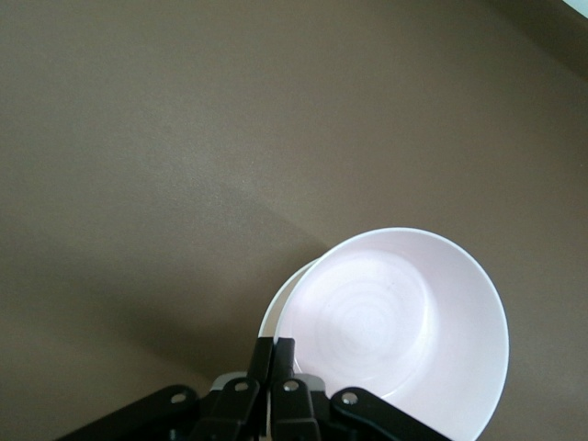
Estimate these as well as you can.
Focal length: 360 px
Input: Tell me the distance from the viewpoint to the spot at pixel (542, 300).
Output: about 29.1 centimeters
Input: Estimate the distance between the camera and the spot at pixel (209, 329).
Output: about 23.2 centimeters
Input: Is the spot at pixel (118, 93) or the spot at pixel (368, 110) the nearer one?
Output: the spot at pixel (118, 93)
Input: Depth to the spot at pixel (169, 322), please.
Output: about 22.7 centimeters
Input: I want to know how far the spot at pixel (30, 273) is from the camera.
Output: about 21.1 centimeters
